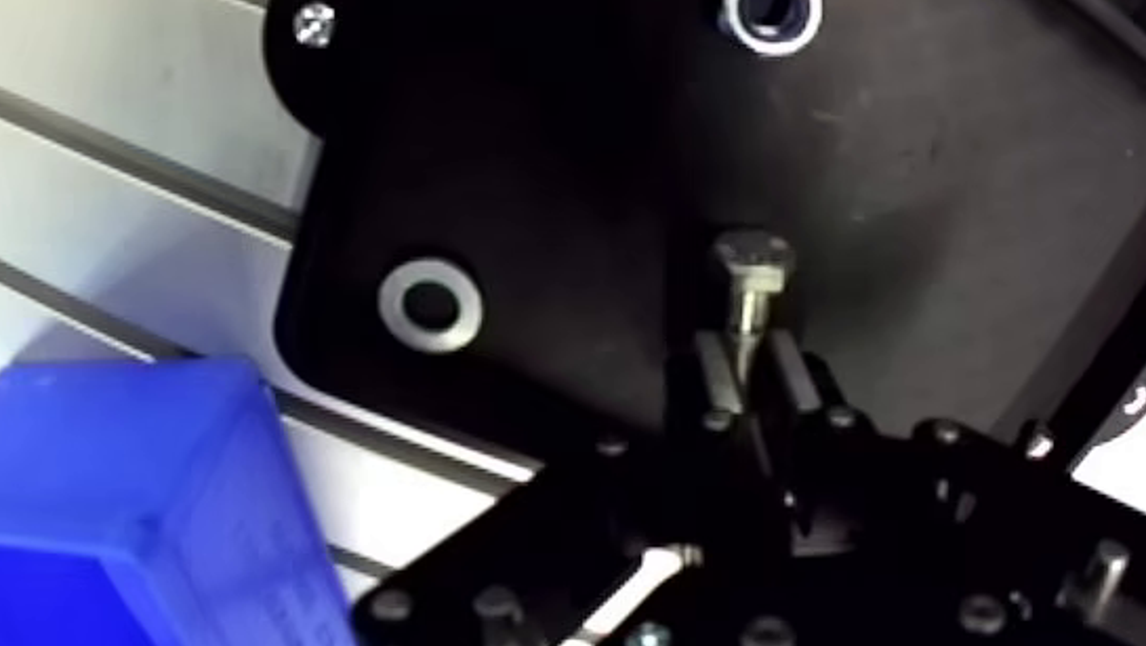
Tapping the black tray at (999,173) on its right edge sends it which way, toward the centre or away from the centre of the image?
Answer:
toward the centre
If the arm reached for the image centre instead of the black tray at (999,173), which way would it be off from the black tray at (999,173), left or right?
Answer:
left
